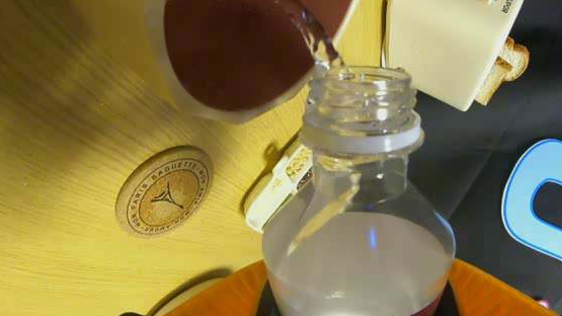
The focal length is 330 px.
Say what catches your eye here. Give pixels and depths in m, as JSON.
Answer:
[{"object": "bottle", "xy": [356, 267], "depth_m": 0.085}, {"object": "coaster", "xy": [164, 190], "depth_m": 0.230}]

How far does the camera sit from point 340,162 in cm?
8.5

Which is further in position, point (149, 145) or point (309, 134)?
point (149, 145)

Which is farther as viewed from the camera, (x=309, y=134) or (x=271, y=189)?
(x=271, y=189)

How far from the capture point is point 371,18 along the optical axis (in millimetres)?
376

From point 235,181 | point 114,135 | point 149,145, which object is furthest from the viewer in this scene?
point 235,181

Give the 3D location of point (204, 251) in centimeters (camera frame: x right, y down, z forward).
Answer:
(-8.3, 11.0, 32.5)

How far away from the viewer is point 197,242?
1.007ft

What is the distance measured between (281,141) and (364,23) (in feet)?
0.64

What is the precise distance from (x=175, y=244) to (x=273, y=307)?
0.19 meters

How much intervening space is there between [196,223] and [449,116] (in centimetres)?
56.9

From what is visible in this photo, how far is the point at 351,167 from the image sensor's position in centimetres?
8.5

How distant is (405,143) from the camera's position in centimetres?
7.9

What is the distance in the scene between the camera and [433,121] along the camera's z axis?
0.64 m

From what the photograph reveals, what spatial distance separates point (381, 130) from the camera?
7.8 centimetres

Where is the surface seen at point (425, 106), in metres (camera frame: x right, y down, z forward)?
(0.306, -0.122, 0.648)

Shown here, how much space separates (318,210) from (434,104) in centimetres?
64.9

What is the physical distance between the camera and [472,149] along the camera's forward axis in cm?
59.9
